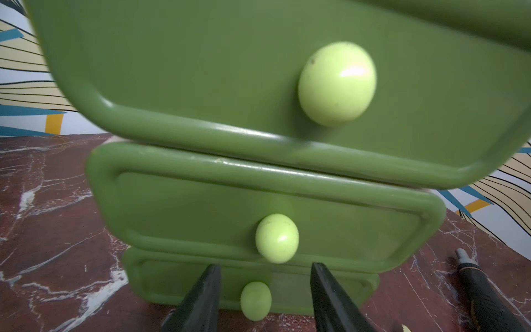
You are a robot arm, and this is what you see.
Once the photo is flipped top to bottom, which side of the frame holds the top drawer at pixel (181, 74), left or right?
left

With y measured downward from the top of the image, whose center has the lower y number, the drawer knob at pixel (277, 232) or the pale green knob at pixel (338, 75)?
the pale green knob

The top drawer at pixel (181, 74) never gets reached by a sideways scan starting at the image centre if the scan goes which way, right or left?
right

